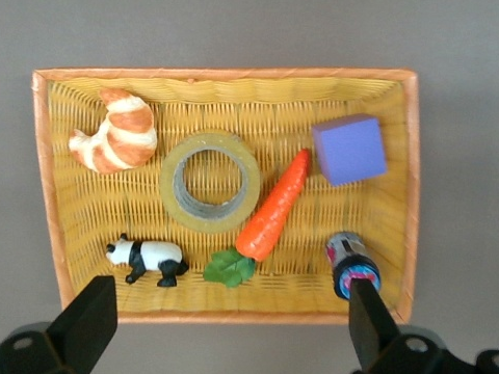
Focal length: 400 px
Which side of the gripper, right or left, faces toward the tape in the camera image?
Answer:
left
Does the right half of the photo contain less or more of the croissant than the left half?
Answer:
less
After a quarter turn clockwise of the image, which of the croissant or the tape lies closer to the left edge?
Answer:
the tape
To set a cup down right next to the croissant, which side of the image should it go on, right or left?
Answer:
left
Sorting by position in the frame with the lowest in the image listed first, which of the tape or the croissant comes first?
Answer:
the tape
